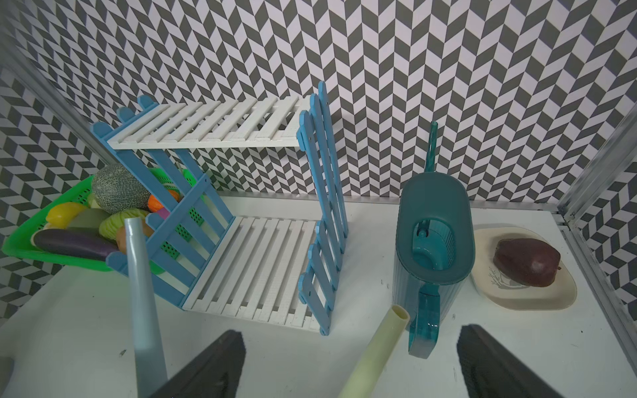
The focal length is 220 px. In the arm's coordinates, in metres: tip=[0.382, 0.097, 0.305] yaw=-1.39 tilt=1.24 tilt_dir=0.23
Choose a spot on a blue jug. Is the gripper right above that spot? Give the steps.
Blue jug: pixel (443, 194)
Going straight down, the gripper lands: below the picture
Error right in the picture: about 0.134 m
Error up in the picture: about 0.183 m
Picture right, in the arm's axes = (cos(yaw), sin(yaw)) = (cos(-1.39), sin(-1.39)) = (0.180, -0.984)
Picture up, in the arm's axes = (-sin(yaw), cos(yaw)) = (0.984, 0.180)
Move = error right * picture right + error up * picture up = 0.134 * (0.180, -0.984) + 0.183 * (0.984, 0.180) = (0.204, -0.099) m
Target = tip + move = (0.382, 0.097) + (0.204, -0.099) = (0.586, -0.002) m
Distance to move = sqrt(0.204^2 + (-0.099)^2) = 0.227 m
Lined up (within 0.02 m)? 0.227 >= 0.02, so no
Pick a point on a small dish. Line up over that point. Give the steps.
Small dish: pixel (514, 296)
Going straight down, the gripper lands: below the picture
Error right in the picture: about 0.268 m
Error up in the picture: about 0.128 m
Picture right, in the arm's axes = (cos(yaw), sin(yaw)) = (cos(-1.39), sin(-1.39)) = (0.180, -0.984)
Picture up, in the arm's axes = (-sin(yaw), cos(yaw)) = (0.984, 0.180)
Move = error right * picture right + error up * picture up = 0.268 * (0.180, -0.984) + 0.128 * (0.984, 0.180) = (0.174, -0.241) m
Target = tip + move = (0.382, 0.097) + (0.174, -0.241) = (0.556, -0.144) m
Distance to move = sqrt(0.174^2 + (-0.241)^2) = 0.297 m
Lined up before moving (within 0.02 m)? 0.297 >= 0.02, so no
